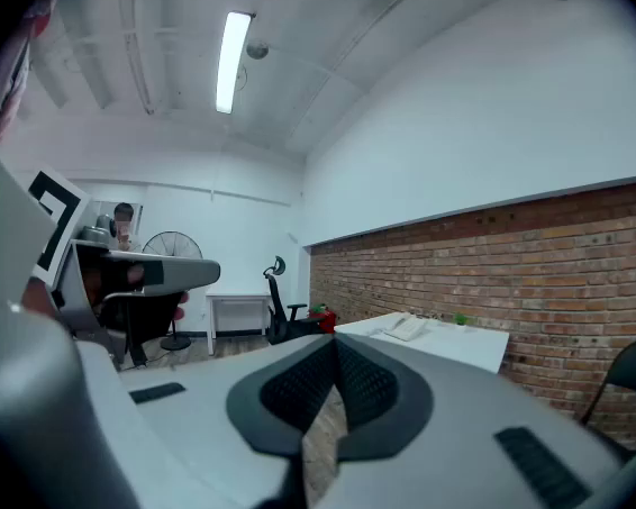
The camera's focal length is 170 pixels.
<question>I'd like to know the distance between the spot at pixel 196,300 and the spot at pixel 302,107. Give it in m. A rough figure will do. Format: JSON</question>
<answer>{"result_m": 2.9}</answer>
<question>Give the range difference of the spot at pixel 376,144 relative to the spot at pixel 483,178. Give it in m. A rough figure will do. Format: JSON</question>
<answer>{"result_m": 0.7}</answer>
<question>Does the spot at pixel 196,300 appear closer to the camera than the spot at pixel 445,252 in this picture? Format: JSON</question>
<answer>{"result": false}</answer>
